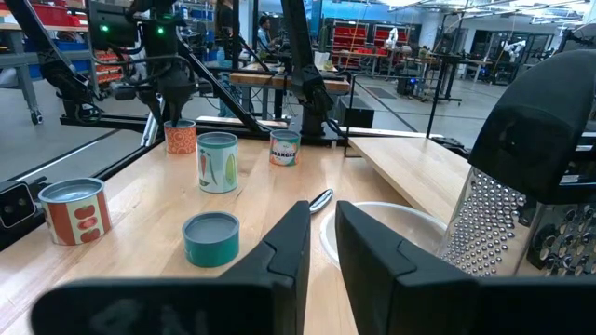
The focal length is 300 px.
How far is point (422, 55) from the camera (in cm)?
385.9
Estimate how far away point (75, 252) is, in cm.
34.1
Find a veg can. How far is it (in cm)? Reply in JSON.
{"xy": [218, 143], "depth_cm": 46.6}
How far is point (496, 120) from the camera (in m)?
0.174
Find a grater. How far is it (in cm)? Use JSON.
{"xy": [520, 233], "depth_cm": 17.0}
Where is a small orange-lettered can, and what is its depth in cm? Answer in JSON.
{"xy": [73, 198], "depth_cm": 34.2}
